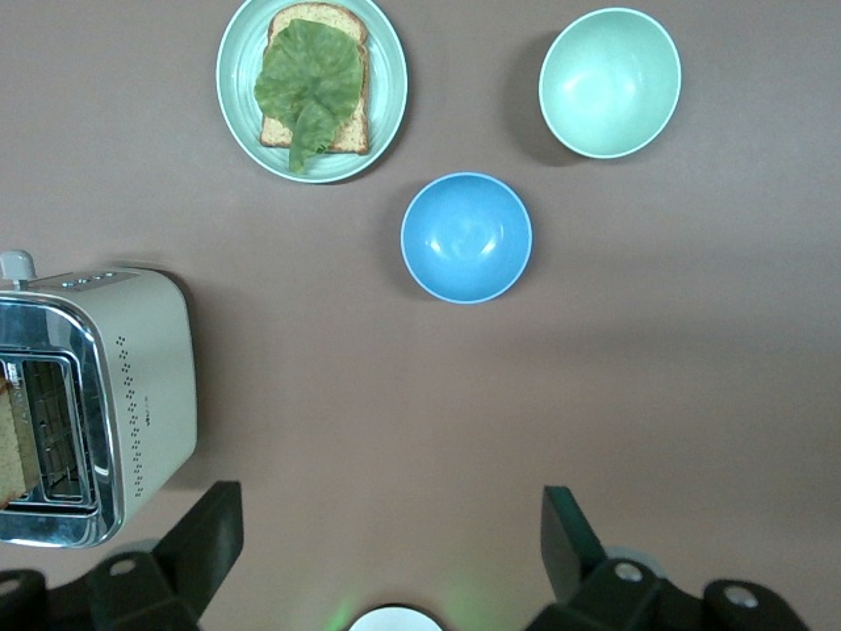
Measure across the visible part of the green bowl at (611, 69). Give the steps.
True span: about 13.5 cm
Opposite edges: (539, 83), (680, 83)
Span in pixels = 680 - 539 = 141 px
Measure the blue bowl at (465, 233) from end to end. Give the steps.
True span: about 13.5 cm
Opposite edges: (466, 172), (466, 303)
Span in pixels = 303 - 172 = 131 px
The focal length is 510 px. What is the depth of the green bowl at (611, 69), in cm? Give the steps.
Distance = focal length * true span / span in pixels = 510 * 13.5 / 141 = 48.8 cm
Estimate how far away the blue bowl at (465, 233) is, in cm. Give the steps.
Distance = focal length * true span / span in pixels = 510 * 13.5 / 131 = 52.6 cm
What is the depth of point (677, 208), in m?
0.564
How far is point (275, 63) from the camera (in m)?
0.516
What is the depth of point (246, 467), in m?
0.660
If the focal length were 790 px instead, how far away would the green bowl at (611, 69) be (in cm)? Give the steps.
Distance = focal length * true span / span in pixels = 790 * 13.5 / 141 = 75.6 cm
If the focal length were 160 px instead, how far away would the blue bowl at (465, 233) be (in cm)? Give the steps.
Distance = focal length * true span / span in pixels = 160 * 13.5 / 131 = 16.5 cm
